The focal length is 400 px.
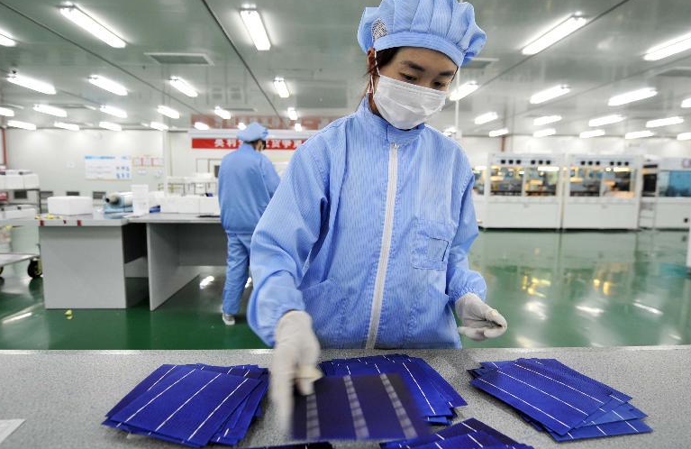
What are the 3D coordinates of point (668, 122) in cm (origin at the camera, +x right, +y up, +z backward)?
(1016, 321, -1228)

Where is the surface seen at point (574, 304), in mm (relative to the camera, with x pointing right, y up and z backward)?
(2521, -878, -4288)

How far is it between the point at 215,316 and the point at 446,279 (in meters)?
3.31

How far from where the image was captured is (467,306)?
107 centimetres

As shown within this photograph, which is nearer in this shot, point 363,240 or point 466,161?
point 363,240

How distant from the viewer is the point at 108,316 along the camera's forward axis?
3918 mm

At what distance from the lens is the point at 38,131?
52.3ft

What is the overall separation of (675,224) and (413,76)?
13.4 meters

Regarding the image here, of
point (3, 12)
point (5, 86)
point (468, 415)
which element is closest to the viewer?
point (468, 415)

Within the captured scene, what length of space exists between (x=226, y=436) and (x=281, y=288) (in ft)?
0.91

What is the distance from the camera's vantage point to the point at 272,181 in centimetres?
407

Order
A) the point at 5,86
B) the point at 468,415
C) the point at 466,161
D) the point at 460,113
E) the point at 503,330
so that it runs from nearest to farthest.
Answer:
the point at 468,415 → the point at 503,330 → the point at 466,161 → the point at 5,86 → the point at 460,113

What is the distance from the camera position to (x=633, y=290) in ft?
15.8

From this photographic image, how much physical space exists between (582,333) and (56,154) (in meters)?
18.3

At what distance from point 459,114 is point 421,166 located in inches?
476

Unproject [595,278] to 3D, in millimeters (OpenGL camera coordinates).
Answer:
(3507, -751, -5446)

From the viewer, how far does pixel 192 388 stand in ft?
2.81

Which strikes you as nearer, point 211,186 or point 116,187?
point 211,186

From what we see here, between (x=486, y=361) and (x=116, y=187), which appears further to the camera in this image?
(x=116, y=187)

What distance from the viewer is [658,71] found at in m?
7.40

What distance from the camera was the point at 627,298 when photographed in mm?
4496

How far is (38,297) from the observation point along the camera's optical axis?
15.0 feet

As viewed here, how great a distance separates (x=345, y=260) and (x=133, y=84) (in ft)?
32.3
